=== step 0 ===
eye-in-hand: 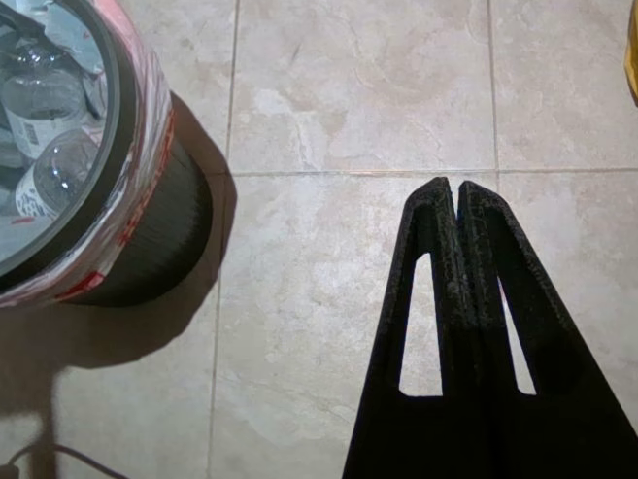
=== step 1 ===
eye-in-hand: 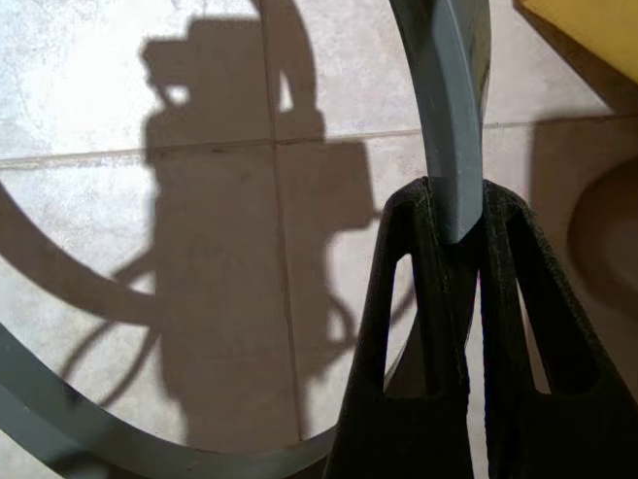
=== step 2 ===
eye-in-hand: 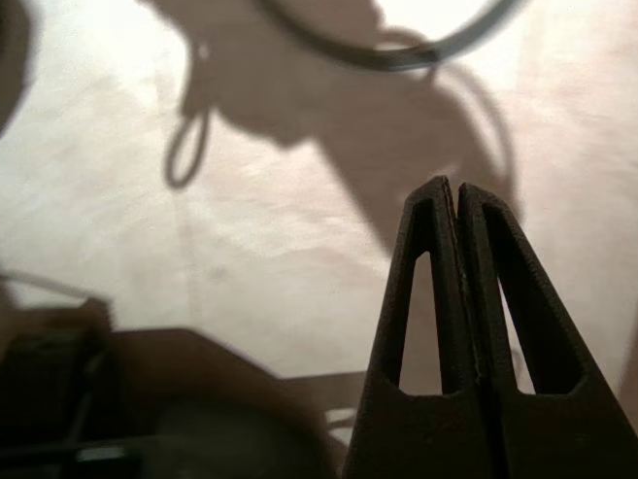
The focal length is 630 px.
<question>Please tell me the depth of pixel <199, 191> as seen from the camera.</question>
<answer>567 mm</answer>
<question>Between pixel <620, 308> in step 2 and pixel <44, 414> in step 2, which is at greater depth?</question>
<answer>pixel <620, 308> in step 2</answer>
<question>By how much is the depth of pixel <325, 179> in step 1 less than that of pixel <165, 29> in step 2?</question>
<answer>100 mm</answer>
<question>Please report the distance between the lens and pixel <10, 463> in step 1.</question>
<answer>408 mm</answer>
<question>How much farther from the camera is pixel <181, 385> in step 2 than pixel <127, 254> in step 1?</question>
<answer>288 mm</answer>
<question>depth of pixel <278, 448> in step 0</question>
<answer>657 mm</answer>
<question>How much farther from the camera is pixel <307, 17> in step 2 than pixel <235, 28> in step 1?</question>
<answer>136 mm</answer>
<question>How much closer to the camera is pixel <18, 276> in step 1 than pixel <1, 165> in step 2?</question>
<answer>170 mm</answer>
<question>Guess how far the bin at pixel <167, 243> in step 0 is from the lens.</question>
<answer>624 mm</answer>
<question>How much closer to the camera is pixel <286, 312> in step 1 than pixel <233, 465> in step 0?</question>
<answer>244 mm</answer>
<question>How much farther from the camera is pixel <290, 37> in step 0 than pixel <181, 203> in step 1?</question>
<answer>362 mm</answer>
